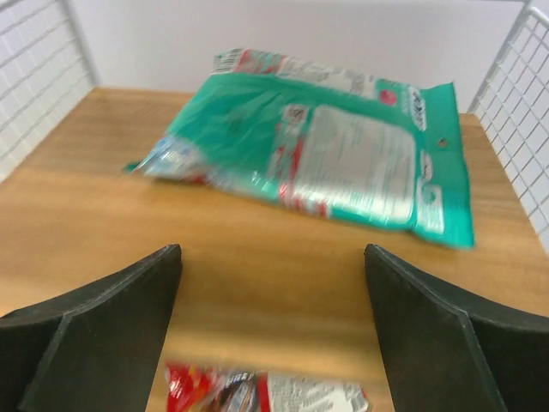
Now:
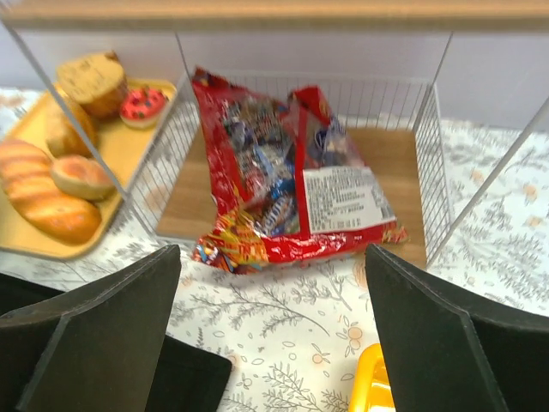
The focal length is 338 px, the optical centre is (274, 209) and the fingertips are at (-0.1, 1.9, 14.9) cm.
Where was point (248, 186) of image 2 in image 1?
[206, 378]
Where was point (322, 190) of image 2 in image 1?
[288, 396]
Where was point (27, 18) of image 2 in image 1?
out of view
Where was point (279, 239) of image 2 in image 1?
out of view
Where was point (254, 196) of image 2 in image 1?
[211, 389]
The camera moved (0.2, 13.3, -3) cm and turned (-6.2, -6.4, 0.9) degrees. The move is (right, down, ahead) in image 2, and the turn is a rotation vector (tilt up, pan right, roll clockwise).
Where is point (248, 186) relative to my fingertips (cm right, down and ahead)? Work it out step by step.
Same point in image 1: (206, 378)
Lens distortion: small
Corrected for the turn = (206, 378) rotated by (6.2, 6.4, -0.9) degrees = (249, 333)
Shift in y = 333 - 186 = 147 px
Pixels from centre = 333 - 209 = 124 px
Depth = (focal length * move down - pixels from centre * move ahead) / shift = (338 * 13.3 - 124 * (-3)) / 147 = (4495.4 - (-372)) / 147 = 4867.4 / 147 = 33.1 cm
Right of the camera = (x - centre x) * depth / focal length = (248 - 274) * 33.1 / 338 = -2.5 cm
Down from the camera = (y - centre y) * depth / focal length = (186 - 209) * 33.1 / 338 = -2.3 cm
Offset = (right, down, depth) - fingertips = (-2.5, -2.3, 33.1) - (-0.1, 1.9, 14.9) = (-2.4, -4.2, 18.2) cm
Between the fingers? no
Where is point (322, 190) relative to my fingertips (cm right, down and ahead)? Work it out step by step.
Same point in image 1: (288, 396)
Lens distortion: small
Corrected for the turn = (288, 396) rotated by (6.2, 6.4, -0.9) degrees = (327, 352)
Shift in y = 352 - 190 = 162 px
Pixels from centre = 352 - 209 = 143 px
Depth = (focal length * move down - pixels from centre * move ahead) / shift = (338 * 13.3 - 143 * (-3)) / 162 = (4495.4 - (-429)) / 162 = 4924.4 / 162 = 30.4 cm
Right of the camera = (x - centre x) * depth / focal length = (322 - 274) * 30.4 / 338 = 4.3 cm
Down from the camera = (y - centre y) * depth / focal length = (190 - 209) * 30.4 / 338 = -1.7 cm
Offset = (right, down, depth) - fingertips = (4.3, -1.7, 30.4) - (-0.1, 1.9, 14.9) = (4.4, -3.6, 15.5) cm
Between the fingers? no
